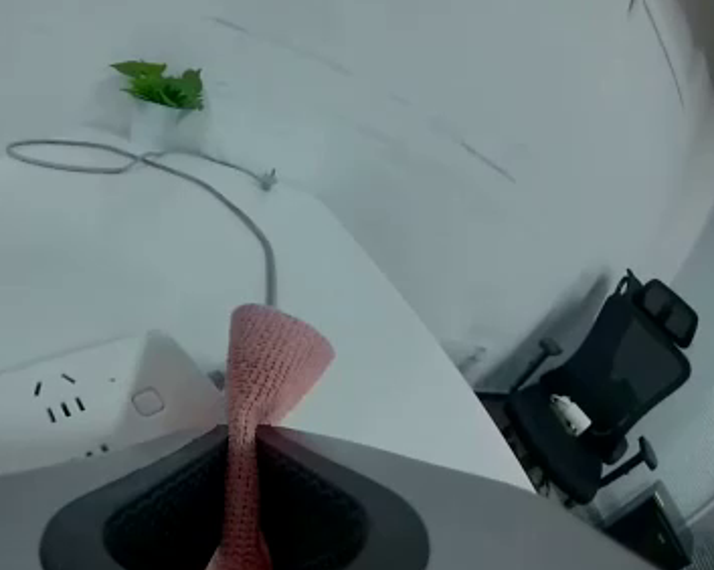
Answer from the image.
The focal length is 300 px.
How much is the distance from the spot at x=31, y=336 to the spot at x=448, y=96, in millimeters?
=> Approx. 996 millimeters.
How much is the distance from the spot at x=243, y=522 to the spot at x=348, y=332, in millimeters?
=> Approx. 245 millimeters.
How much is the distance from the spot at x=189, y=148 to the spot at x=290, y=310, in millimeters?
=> Approx. 563 millimeters.
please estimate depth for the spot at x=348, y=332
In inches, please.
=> Approx. 12.5 inches.
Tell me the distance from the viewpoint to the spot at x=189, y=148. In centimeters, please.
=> Approx. 60.4 centimeters.
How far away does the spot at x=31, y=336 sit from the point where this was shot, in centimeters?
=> Approx. 11.5 centimeters.
